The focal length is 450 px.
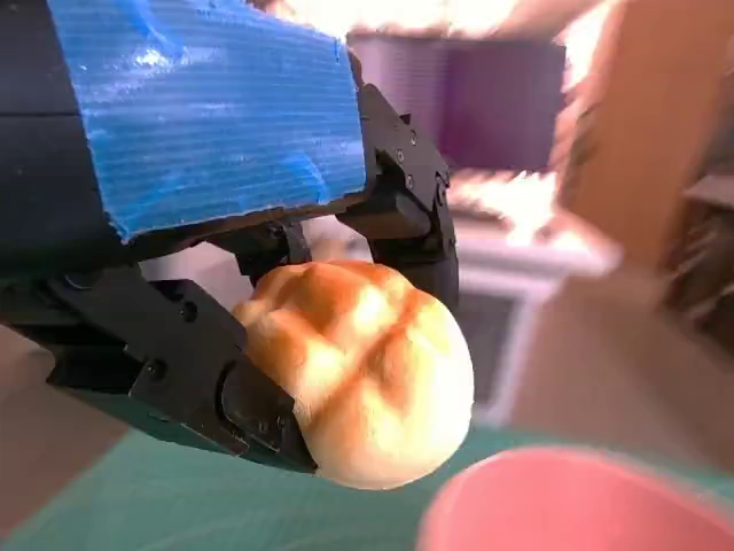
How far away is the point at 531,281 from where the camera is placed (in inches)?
43.61

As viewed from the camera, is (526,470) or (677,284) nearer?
(526,470)

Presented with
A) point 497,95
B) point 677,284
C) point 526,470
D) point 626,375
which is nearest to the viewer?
point 526,470

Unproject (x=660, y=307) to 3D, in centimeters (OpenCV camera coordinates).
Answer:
(205.1, 20.0, 310.4)

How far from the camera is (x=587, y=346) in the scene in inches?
93.66

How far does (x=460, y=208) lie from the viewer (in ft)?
3.99

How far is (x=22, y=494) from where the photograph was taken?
3.775 feet

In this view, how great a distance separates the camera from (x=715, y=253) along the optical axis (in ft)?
8.69

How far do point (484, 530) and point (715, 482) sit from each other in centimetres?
29.6

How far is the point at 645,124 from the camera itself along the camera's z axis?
3.24 meters

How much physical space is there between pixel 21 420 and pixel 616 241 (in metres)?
3.74

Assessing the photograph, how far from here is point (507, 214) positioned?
1205mm

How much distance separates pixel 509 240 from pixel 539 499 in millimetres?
835

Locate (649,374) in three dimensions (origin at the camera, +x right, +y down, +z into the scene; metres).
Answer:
(1.372, 0.465, 2.152)

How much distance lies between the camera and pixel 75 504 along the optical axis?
0.31 m

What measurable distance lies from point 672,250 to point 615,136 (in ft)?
3.20

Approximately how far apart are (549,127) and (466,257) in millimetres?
358

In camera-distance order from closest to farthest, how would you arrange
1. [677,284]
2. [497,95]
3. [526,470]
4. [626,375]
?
[526,470]
[497,95]
[626,375]
[677,284]

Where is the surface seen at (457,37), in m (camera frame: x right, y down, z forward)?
(0.210, -0.553, 1.025)

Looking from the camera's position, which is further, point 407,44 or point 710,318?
point 710,318

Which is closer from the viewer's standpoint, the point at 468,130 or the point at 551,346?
the point at 468,130

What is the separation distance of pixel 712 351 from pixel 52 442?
310.9 cm

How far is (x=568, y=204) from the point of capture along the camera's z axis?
376.2 cm
